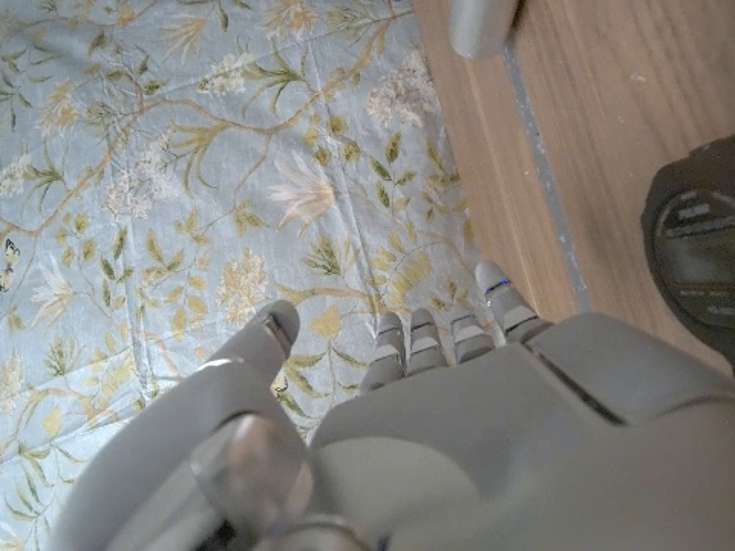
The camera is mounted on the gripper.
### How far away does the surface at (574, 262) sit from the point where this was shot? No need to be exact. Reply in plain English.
The distance between the lens and the surface at (574, 262) is 0.24 metres.

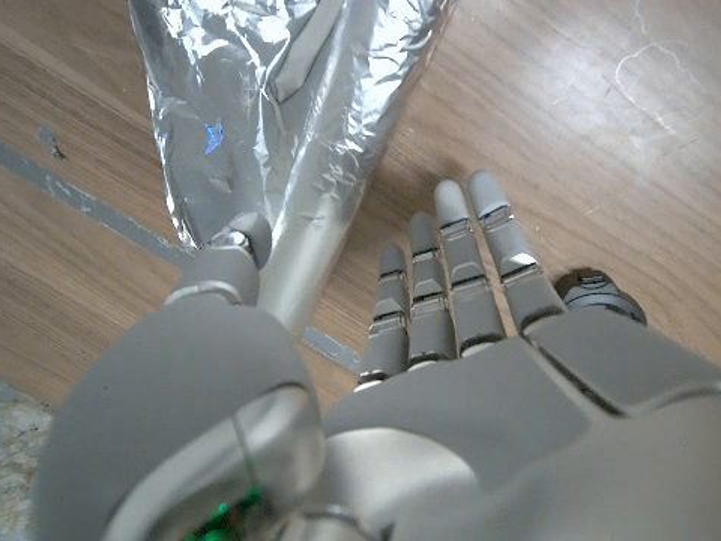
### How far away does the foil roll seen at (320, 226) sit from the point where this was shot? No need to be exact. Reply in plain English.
The distance between the lens and the foil roll seen at (320, 226) is 0.19 metres.

